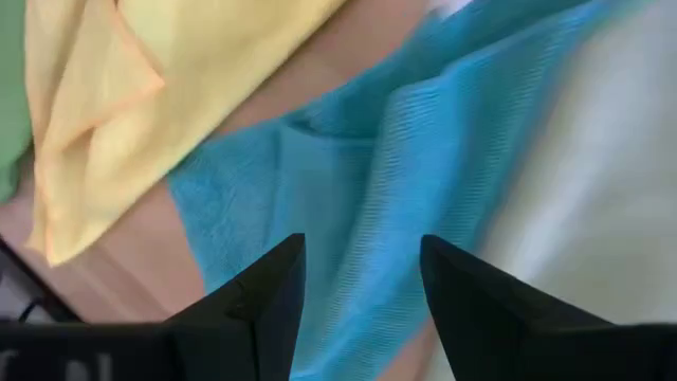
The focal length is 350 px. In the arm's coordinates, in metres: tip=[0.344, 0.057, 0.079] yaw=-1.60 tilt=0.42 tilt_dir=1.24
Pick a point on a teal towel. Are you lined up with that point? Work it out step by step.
Teal towel: at (377, 168)
Going straight down, the gripper lands at: (411, 201)
Error right in the image ≈ -0.015 m
Error up in the image ≈ 0.016 m
Image right, in the arm's axes = (cos(yaw), sin(yaw)) = (cos(-1.60), sin(-1.60)) = (-0.029, -1.000)
Image up, in the arm's axes = (-sin(yaw), cos(yaw)) = (1.000, -0.029)
Move = error right × image right + error up × image up = -0.015 × (-0.029, -1.000) + 0.016 × (1.000, -0.029) = (0.016, 0.015) m
New position = tip + move = (0.344, 0.057) + (0.016, 0.015) = (0.360, 0.072) m
Length of the move = √(0.016² + 0.015²) = 0.022 m
Lined up (within 0.02 m)? 0.022 ≥ 0.02, so no
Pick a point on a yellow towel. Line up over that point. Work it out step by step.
Yellow towel: at (144, 67)
Going straight down, the gripper lands at: (411, 201)
Error right in the image ≈ -0.166 m
Error up in the image ≈ 0.068 m
Image right, in the arm's axes = (cos(yaw), sin(yaw)) = (cos(-1.60), sin(-1.60)) = (-0.029, -1.000)
Image up, in the arm's axes = (-sin(yaw), cos(yaw)) = (1.000, -0.029)
Move = error right × image right + error up × image up = -0.166 × (-0.029, -1.000) + 0.068 × (1.000, -0.029) = (0.073, 0.164) m
New position = tip + move = (0.344, 0.057) + (0.073, 0.164) = (0.417, 0.221) m
Length of the move = √(0.073² + 0.164²) = 0.180 m
Lined up before the move (within 0.02 m)? 0.180 ≥ 0.02, so no
